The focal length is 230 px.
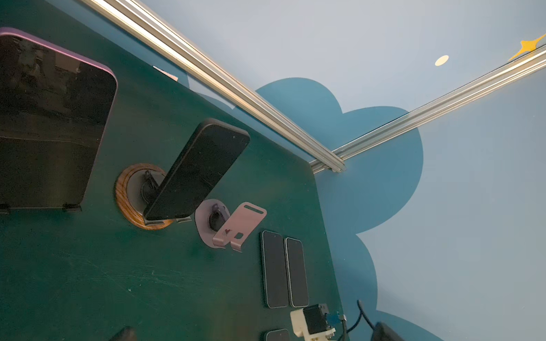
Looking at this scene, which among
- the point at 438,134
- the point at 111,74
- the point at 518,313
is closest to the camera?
the point at 111,74

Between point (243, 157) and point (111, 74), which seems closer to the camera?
point (111, 74)

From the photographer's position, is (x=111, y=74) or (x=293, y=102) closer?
(x=111, y=74)

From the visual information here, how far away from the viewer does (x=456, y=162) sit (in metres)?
0.668

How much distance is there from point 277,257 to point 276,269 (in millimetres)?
26

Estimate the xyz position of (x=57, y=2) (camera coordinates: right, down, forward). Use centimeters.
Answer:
(-28.9, -20.8, 31.8)

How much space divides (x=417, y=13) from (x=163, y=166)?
19.76 inches

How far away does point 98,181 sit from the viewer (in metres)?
0.273

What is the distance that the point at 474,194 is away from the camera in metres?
0.627

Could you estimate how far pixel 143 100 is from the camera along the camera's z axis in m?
0.376

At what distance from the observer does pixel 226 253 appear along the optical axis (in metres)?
0.393

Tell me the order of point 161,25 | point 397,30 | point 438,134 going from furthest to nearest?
point 438,134
point 397,30
point 161,25

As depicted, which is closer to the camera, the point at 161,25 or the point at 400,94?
the point at 161,25

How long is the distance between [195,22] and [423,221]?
2.297 feet

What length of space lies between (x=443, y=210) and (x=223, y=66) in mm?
644

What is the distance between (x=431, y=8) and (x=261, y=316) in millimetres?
590

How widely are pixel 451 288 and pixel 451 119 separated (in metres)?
0.420

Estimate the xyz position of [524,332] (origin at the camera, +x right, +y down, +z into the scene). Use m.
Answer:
(0.539, 0.325, 0.507)

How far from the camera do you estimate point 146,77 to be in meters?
0.401

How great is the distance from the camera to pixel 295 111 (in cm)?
62.1

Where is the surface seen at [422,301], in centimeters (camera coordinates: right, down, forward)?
(39.5, 32.6, 61.3)

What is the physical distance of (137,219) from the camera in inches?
11.23

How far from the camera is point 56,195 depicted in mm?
207
